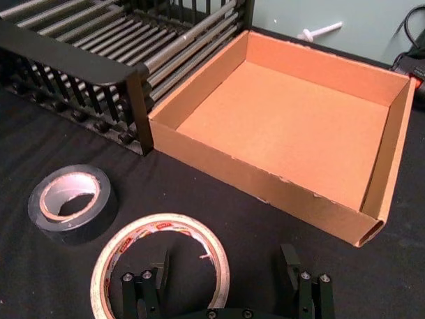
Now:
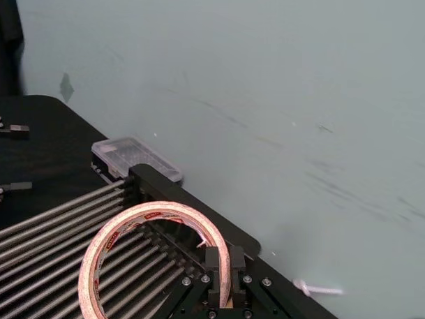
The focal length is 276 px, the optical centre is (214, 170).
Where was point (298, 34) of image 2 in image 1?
out of view
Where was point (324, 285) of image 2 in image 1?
[326, 24]
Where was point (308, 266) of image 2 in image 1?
[309, 12]
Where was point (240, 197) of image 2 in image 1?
out of view
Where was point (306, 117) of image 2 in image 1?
out of view
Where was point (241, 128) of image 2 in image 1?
out of view
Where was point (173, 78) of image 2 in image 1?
out of view
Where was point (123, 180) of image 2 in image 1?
out of view
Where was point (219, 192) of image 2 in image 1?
out of view
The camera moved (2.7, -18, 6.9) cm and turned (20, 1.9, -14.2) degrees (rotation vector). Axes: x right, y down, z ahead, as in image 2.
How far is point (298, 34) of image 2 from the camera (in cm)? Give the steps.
Match in image 1: out of view, so can't triangulate
Depth by eye ≈ 30.8 cm
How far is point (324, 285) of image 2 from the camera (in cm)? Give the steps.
Match in image 1: (326, 24)
Lens distortion: small
Without the rotation = (326, 24) rotated by (-20, -1.9, 14.2) degrees = (323, 158)
Shift in y = 158 - 285 = -127 px
Pixels from centre = 158 - 170 = -12 px
Depth = (focal length · move down - pixels from centre · move ahead) / shift = (276 · (-18) - (-12) · 6.9) / (-127) = (-4968 - (-82.8)) / (-127) = -4885.2 / (-127) = 38.5 cm
